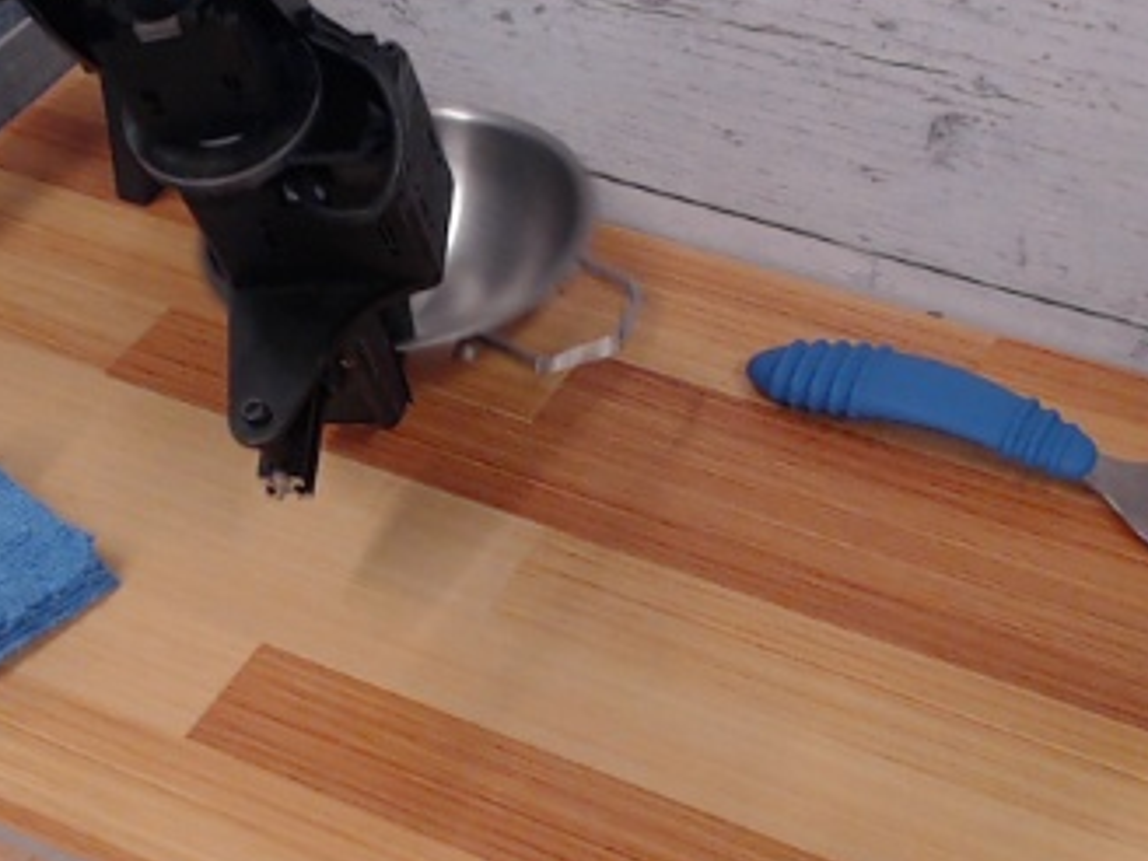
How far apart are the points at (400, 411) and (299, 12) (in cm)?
12.1
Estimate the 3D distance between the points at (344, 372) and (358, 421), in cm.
4.0
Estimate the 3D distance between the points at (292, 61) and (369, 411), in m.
0.09
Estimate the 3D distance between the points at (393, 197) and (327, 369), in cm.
5.7
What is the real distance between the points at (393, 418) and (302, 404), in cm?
4.1
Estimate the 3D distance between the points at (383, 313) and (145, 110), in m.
0.11
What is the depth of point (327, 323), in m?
0.44
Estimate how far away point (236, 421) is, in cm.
43.4
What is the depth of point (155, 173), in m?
0.41
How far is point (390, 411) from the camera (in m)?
0.49
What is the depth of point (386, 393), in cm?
48.0
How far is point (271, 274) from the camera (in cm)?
44.5
